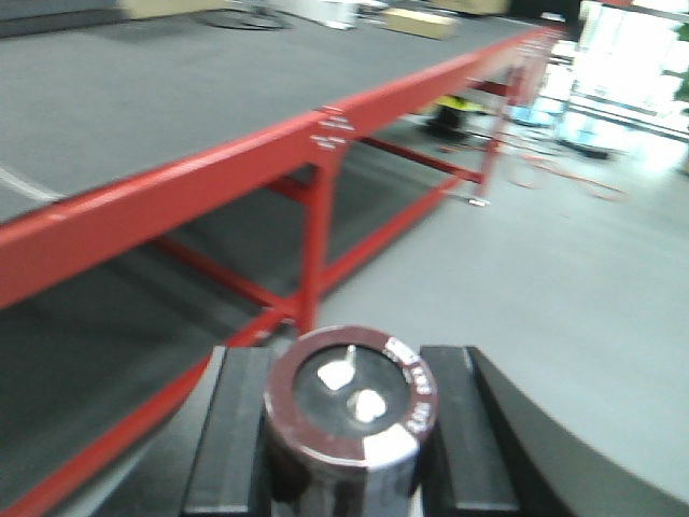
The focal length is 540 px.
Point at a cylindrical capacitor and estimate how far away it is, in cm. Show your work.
Pixel: (350, 397)
Endpoints: (267, 421), (434, 421)
Span in the image = 434 - 267 = 167 px
Real span ~ 2.9 cm
Depth = focal length * real span / span in the image = 540 * 2.9 / 167 = 9.4 cm
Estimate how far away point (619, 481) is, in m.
0.074
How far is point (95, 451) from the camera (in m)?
1.194
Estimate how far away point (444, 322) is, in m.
1.790
